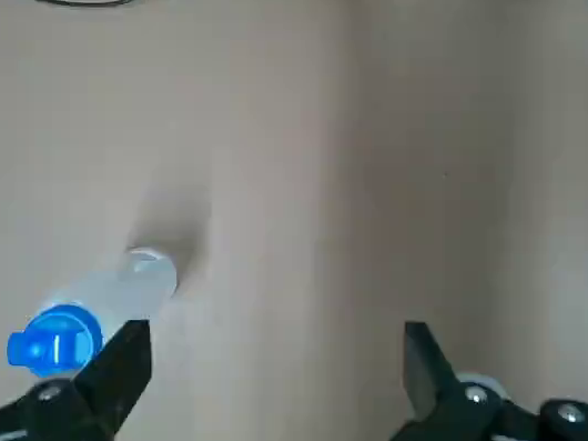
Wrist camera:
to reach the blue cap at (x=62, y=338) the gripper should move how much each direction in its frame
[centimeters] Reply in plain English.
19.2 cm left, 9.6 cm down and 18.0 cm forward in the gripper frame.

